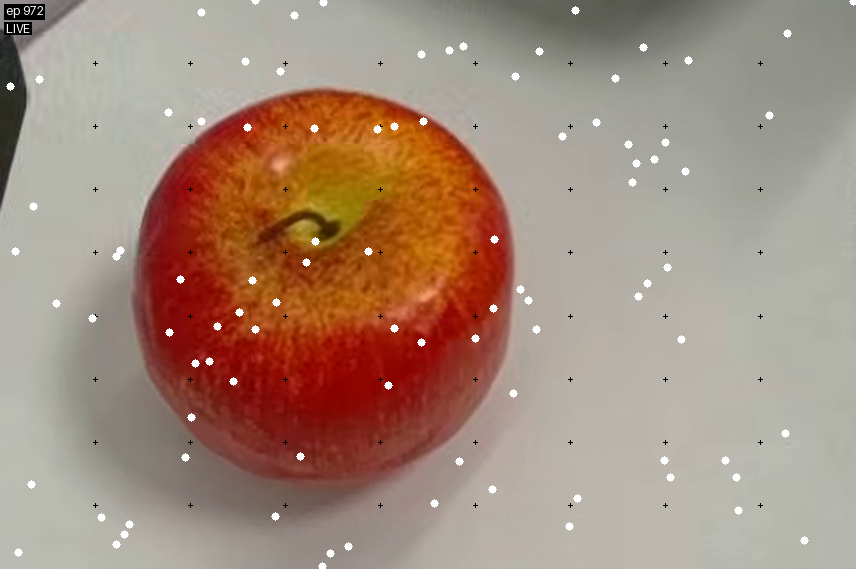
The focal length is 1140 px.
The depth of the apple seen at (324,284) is 22.1 cm.
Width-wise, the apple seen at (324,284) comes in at 7.7 cm.
